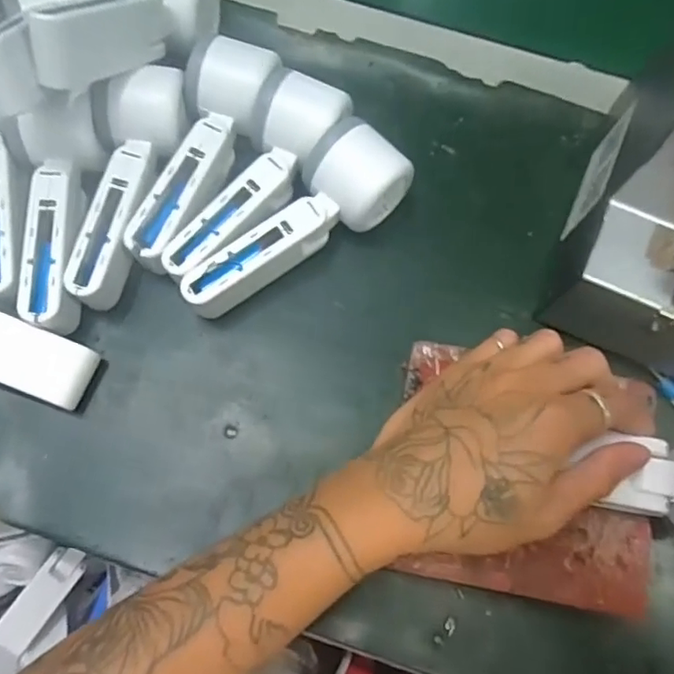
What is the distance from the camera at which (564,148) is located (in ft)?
1.428

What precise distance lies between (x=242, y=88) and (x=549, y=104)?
9.06 inches

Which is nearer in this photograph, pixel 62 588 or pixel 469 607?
pixel 469 607

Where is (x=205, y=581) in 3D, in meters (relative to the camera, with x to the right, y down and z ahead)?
(-0.062, 0.115, 0.278)

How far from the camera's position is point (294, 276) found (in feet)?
1.308

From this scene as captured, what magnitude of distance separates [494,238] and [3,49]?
1.049 ft

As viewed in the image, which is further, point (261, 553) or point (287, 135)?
point (287, 135)

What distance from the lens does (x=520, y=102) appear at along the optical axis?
1.458 feet

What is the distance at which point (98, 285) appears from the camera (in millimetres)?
360

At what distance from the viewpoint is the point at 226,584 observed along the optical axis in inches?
10.79

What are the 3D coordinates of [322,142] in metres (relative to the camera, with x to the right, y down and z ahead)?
(-0.009, -0.124, 0.375)

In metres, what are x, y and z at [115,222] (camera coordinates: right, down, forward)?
(-0.138, -0.071, 0.367)

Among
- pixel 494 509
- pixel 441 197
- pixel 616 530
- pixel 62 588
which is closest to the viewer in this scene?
pixel 494 509

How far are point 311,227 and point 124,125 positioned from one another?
0.142 meters

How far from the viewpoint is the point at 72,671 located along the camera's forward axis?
264 mm

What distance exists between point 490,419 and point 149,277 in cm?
24.8

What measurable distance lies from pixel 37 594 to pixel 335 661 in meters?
0.311

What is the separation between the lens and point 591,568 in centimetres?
31.9

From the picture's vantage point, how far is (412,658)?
0.337 meters

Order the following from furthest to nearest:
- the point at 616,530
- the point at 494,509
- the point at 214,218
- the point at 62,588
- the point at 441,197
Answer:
1. the point at 62,588
2. the point at 441,197
3. the point at 214,218
4. the point at 616,530
5. the point at 494,509

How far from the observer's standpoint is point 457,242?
0.416m

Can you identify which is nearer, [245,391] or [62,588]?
[245,391]

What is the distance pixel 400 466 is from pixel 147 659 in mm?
143
